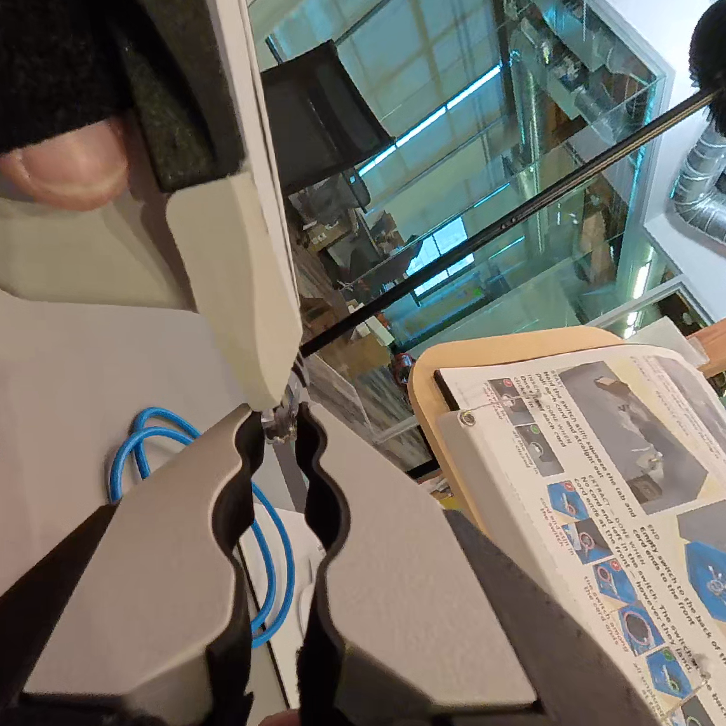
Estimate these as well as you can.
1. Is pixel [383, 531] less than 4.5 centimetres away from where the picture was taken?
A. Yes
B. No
B.
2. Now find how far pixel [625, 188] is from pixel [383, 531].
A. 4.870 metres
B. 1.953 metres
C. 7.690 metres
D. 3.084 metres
A.
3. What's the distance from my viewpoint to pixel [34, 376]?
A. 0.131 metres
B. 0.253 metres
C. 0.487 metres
B.
